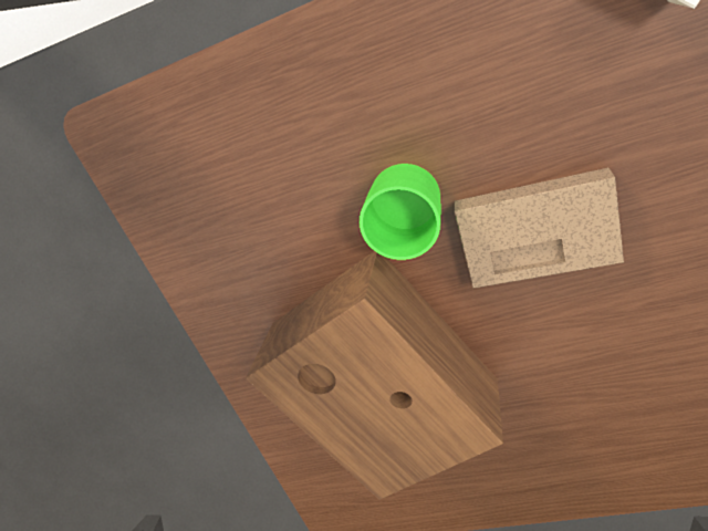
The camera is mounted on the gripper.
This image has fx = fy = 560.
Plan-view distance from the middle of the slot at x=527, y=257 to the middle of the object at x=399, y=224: 0.08 metres
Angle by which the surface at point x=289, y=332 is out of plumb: 0°
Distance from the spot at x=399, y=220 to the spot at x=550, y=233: 0.09 metres
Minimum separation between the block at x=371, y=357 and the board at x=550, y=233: 0.04 metres
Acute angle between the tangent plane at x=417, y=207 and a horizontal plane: 0°
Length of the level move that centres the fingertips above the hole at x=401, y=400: 0.14 metres
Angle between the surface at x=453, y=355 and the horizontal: 90°
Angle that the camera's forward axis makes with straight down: 31°
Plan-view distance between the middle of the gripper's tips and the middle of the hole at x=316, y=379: 0.15 metres
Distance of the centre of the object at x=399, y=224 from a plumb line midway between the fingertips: 0.04 metres
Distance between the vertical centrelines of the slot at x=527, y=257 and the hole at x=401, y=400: 0.10 metres
